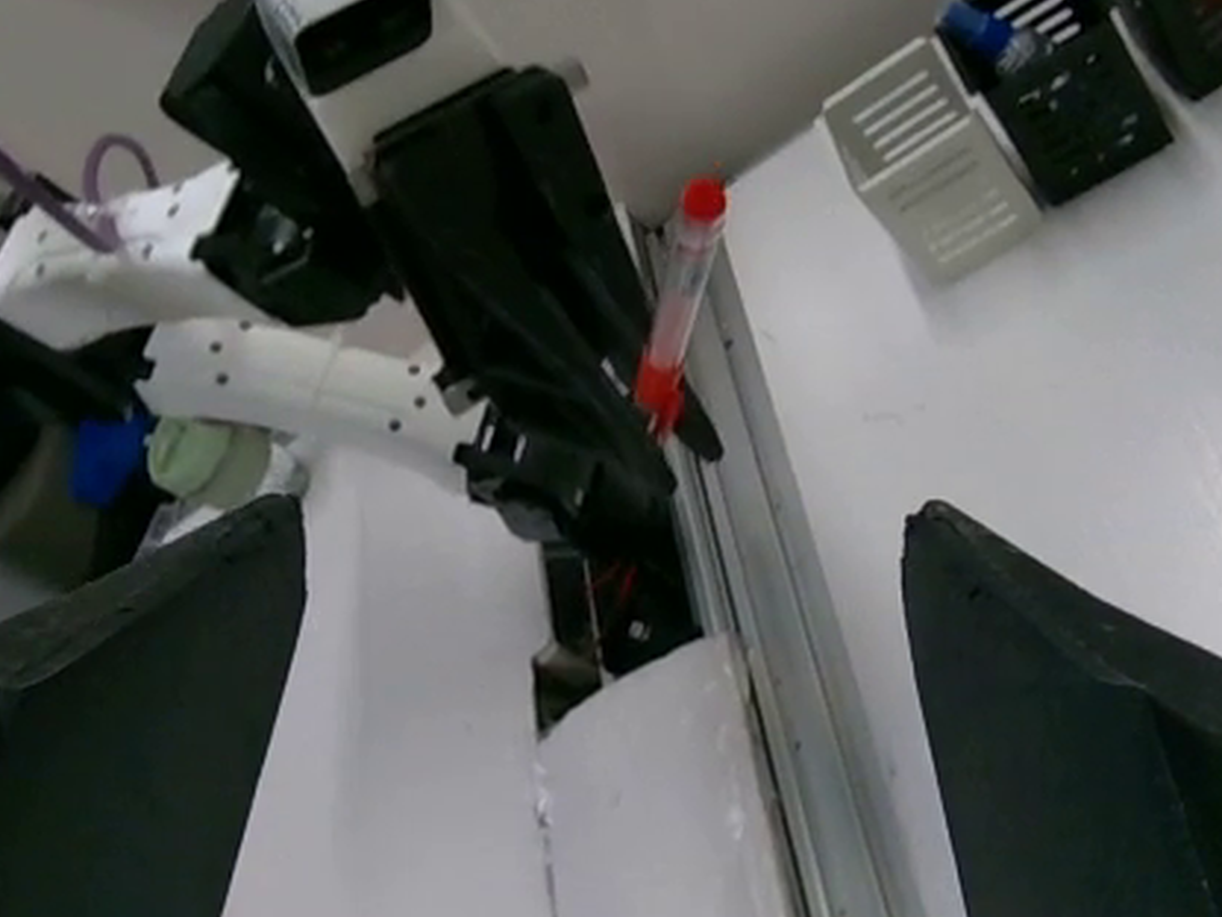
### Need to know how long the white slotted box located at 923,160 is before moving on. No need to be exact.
13 centimetres

